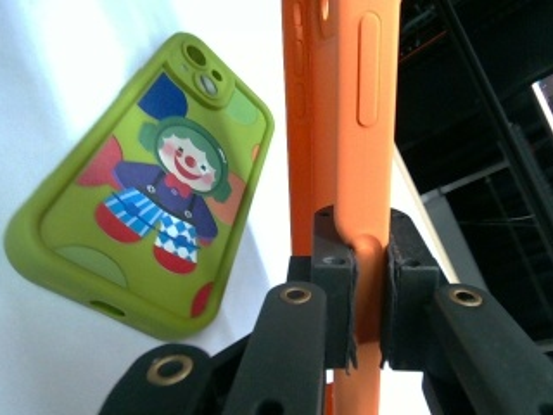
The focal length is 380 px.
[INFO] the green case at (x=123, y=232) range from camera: 5 in
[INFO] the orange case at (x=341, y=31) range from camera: 3 in
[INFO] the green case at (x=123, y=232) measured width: 3 in
